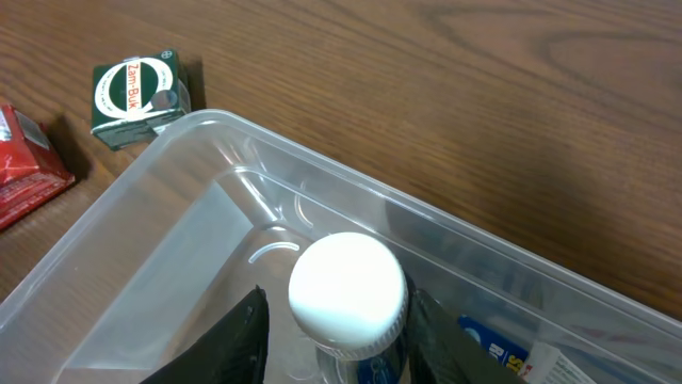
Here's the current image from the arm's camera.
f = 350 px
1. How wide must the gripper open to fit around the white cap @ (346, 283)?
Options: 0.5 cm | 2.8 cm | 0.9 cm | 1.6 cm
2.8 cm
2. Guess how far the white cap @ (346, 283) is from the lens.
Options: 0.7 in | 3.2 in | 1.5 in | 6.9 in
3.2 in
